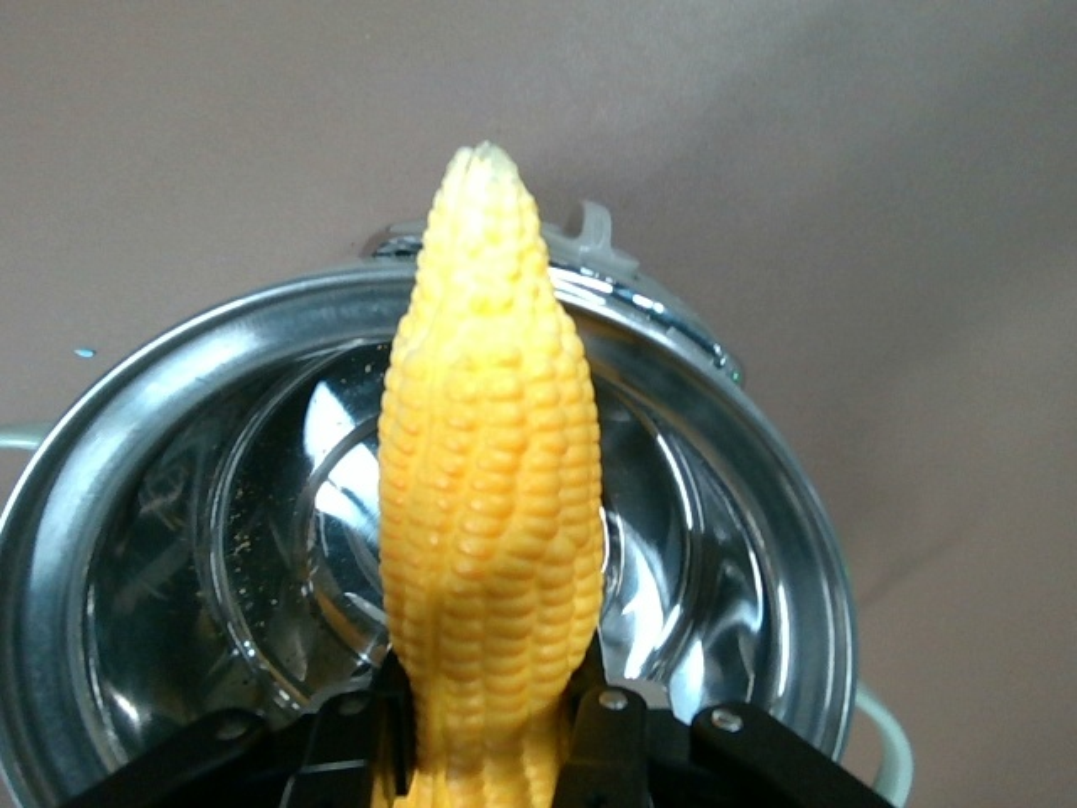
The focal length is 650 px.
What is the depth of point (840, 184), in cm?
27.2
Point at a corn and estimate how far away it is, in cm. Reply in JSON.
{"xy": [488, 428], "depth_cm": 10.6}
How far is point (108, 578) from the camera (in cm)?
17.2
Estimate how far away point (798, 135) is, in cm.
26.7
